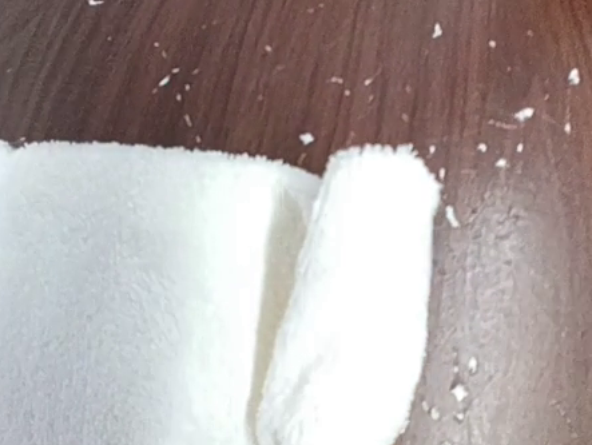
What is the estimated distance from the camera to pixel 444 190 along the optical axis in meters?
0.121

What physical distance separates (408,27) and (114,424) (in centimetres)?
14.7

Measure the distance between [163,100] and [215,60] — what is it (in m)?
0.021

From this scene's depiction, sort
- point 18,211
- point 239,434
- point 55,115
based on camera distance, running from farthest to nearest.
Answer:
point 55,115 → point 18,211 → point 239,434

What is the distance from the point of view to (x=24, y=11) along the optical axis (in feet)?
0.490

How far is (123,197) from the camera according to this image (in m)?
0.110

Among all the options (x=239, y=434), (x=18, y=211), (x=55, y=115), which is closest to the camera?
(x=239, y=434)

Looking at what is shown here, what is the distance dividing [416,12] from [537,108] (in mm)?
53

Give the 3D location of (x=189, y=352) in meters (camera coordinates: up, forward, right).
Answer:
(-0.029, 0.096, -0.024)

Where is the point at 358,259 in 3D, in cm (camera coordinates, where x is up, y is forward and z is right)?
(-0.7, 8.7, 1.2)

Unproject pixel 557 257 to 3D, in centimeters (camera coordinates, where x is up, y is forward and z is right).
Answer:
(-0.9, 11.4, 7.5)

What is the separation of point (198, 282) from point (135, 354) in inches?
0.89

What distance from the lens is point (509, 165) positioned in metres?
0.124

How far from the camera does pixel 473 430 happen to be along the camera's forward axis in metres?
0.100

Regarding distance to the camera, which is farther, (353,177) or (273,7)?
(273,7)

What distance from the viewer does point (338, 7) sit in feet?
0.472

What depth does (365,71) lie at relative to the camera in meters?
0.134

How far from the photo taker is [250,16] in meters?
0.142

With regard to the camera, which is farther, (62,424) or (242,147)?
(242,147)

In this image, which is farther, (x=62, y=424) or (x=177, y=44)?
(x=177, y=44)

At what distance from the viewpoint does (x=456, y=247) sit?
0.116 m

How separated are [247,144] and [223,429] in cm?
7.6

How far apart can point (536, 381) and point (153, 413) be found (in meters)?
0.098
